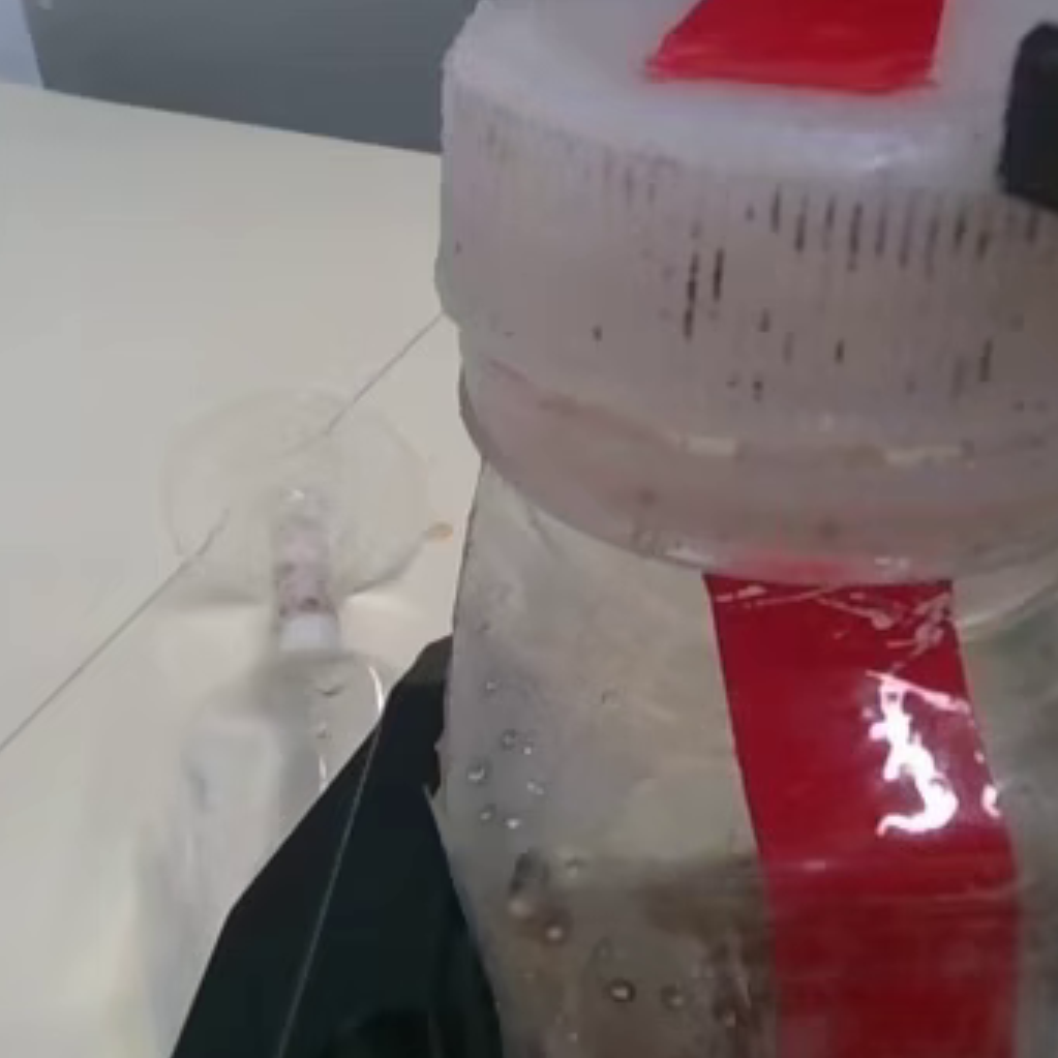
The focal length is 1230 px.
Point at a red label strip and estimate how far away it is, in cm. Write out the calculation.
Position in the image: (885, 854)
Opposite edges: (771, 933), (1014, 904)
Apparent size = √((1014 - 771)² + (933 - 904)²) = 245 px
Physical size ≈ 1.1 cm
Depth = focal length × physical size / apparent size = 1230 × 1.1 / 245 = 5.5 cm
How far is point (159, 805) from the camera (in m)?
0.287
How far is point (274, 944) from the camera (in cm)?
6.2
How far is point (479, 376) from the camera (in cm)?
6.1
